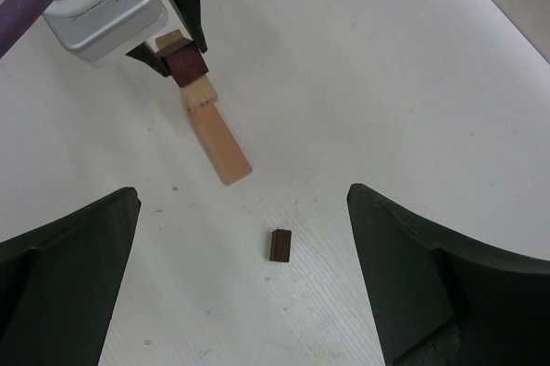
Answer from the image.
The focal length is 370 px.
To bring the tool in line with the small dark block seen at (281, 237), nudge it right.
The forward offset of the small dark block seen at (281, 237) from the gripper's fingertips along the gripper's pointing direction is 0.077 meters.
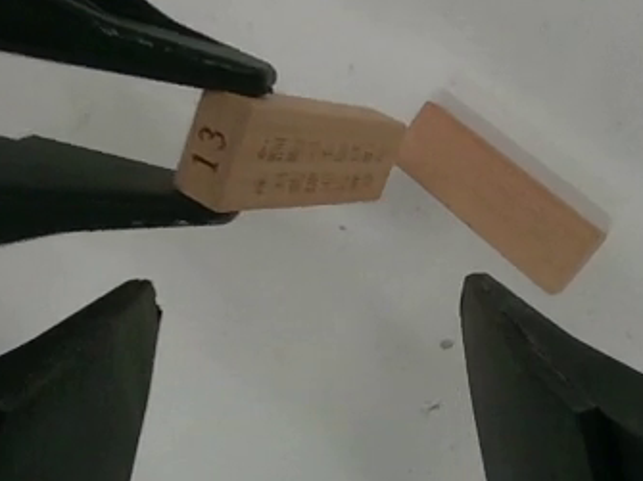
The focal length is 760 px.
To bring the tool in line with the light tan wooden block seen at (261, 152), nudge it left.
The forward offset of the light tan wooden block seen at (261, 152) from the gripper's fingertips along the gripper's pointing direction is 0.034 meters.
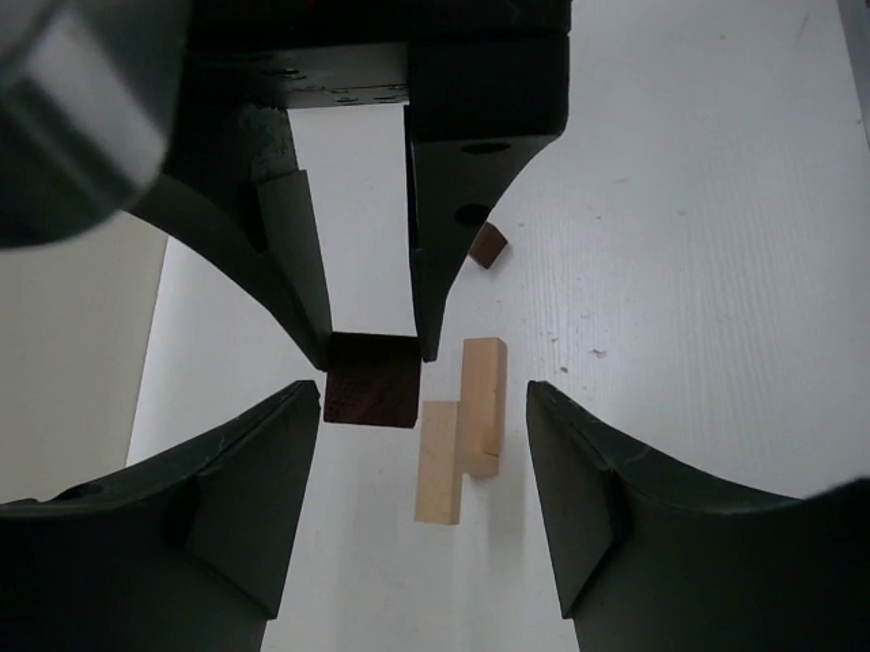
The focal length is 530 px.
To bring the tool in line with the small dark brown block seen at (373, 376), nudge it left.
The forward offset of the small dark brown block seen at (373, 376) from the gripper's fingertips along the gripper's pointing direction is 0.015 meters.
